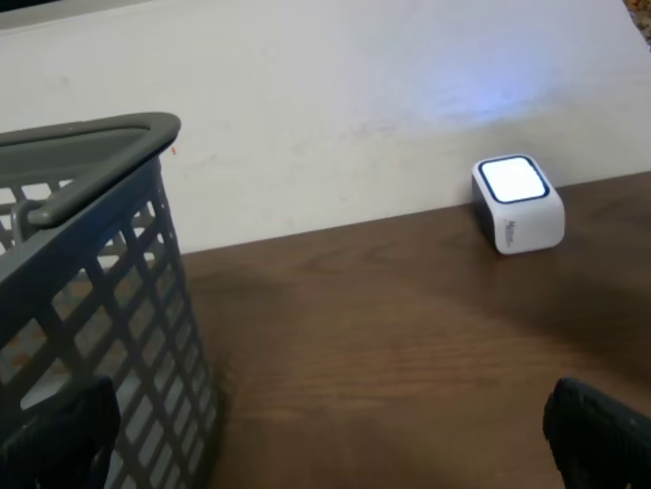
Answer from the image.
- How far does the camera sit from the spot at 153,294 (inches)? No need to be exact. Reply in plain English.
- From where the picture was taken, the spot at 153,294 is about 11 in away.
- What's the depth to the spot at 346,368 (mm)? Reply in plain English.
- The range from the camera to the spot at 346,368 is 445 mm.
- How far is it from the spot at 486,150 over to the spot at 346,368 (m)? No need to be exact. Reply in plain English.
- The real-world distance between the spot at 486,150 and the spot at 346,368 is approximately 0.40 m.
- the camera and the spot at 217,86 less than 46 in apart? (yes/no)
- Yes
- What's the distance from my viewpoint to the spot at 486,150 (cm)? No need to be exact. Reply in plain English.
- The range from the camera to the spot at 486,150 is 65 cm.
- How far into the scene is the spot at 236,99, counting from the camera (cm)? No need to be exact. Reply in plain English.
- The z-distance from the camera to the spot at 236,99 is 61 cm.
